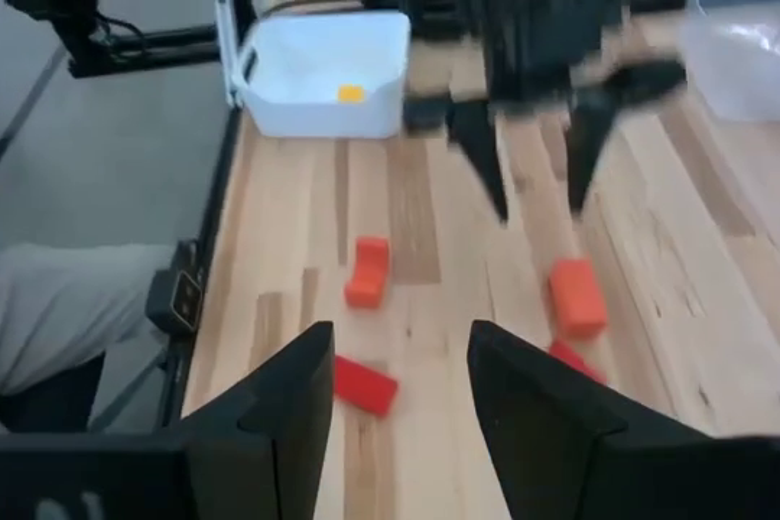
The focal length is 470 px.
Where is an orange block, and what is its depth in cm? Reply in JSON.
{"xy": [578, 302], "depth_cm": 38.1}
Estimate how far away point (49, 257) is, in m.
0.70
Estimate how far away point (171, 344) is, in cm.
42.9
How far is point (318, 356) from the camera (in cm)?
8.4
